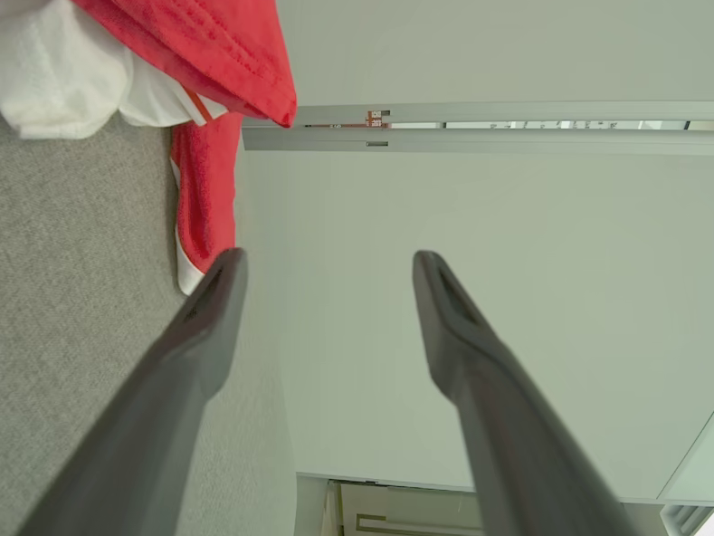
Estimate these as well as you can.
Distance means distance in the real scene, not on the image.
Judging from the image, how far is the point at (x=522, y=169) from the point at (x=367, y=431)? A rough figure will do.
0.75 m
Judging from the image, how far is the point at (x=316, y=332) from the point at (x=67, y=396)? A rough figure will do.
0.80 m
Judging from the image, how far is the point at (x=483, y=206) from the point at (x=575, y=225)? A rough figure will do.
0.16 m
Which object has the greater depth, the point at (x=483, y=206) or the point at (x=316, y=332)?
the point at (x=316, y=332)
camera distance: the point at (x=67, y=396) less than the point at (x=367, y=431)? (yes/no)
yes
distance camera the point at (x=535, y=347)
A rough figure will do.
0.94 m
